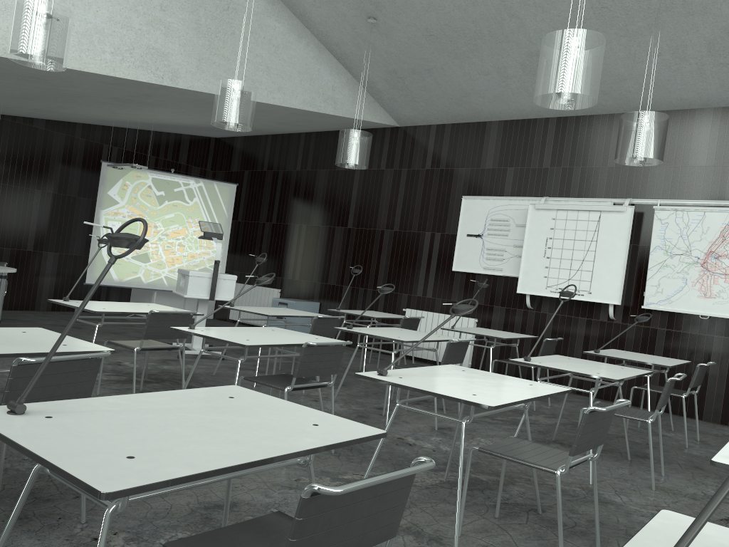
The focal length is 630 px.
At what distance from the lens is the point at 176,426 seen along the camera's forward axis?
1666 mm

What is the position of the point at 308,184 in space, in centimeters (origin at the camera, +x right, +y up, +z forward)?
(-89, 142, 1003)

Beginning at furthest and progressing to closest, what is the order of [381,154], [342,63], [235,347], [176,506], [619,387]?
[381,154], [342,63], [619,387], [235,347], [176,506]

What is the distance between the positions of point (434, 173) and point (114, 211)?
467 cm

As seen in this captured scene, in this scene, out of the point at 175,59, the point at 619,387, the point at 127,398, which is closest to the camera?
the point at 127,398

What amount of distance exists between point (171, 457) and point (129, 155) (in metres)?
9.65

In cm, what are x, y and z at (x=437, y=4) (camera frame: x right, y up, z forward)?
(74, 273, 642)

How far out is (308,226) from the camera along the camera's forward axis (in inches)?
391

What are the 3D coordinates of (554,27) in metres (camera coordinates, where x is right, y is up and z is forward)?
(1.88, 2.42, 6.22)

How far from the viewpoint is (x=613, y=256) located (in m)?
6.88

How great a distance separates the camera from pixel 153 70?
19.4 feet

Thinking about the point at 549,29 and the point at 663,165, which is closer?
the point at 549,29

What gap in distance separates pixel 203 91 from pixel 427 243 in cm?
362

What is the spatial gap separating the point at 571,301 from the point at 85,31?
18.7 ft

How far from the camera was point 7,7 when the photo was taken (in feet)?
16.0

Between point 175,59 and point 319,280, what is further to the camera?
point 319,280

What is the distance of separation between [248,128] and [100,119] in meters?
4.38

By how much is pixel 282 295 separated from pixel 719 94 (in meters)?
6.56

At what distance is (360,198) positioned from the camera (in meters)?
9.36

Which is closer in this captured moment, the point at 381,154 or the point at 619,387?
the point at 619,387

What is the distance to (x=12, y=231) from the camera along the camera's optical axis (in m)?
8.86

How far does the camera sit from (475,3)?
6245mm

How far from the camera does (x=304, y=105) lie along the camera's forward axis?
752 centimetres
